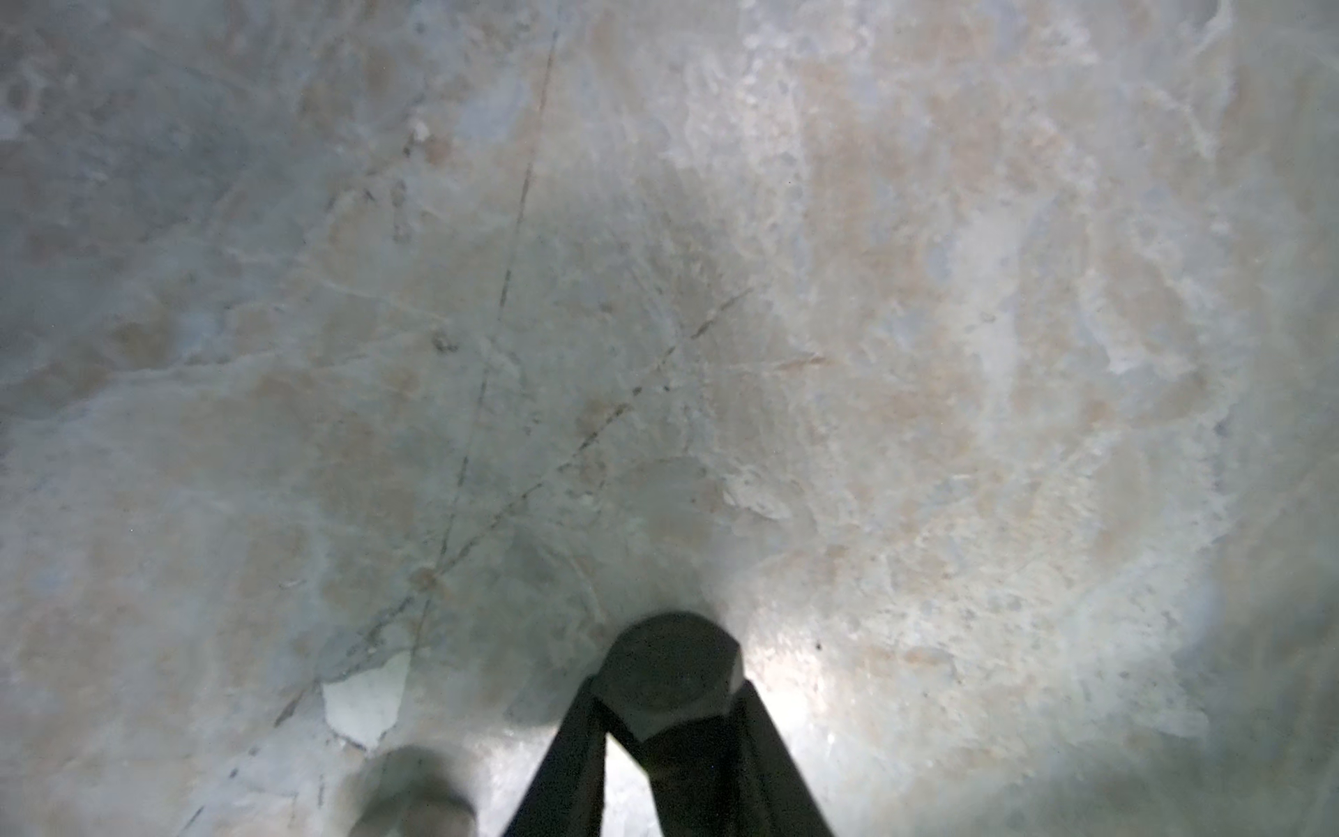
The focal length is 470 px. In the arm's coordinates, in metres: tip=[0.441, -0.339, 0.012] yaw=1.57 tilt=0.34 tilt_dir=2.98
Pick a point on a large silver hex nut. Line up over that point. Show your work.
Large silver hex nut: pixel (671, 672)
Going straight down, the gripper lands at: (656, 700)
Error right in the picture ~ 0.002 m
Error up in the picture ~ 0.011 m
Picture right, in the arm's axes = (cos(yaw), sin(yaw)) = (cos(1.57), sin(1.57)) = (0.001, 1.000)
Picture up, in the arm's axes = (-sin(yaw), cos(yaw)) = (-1.000, 0.001)
Move = error right * picture right + error up * picture up = 0.002 * (0.001, 1.000) + 0.011 * (-1.000, 0.001) = (-0.011, 0.002) m
New position = tip + move = (0.441, -0.339) + (-0.011, 0.002) = (0.430, -0.337) m
Length of the move = sqrt((-0.011)**2 + 0.002**2) = 0.011 m
Already lined up (within 0.02 m)? 0.011 < 0.02, so yes
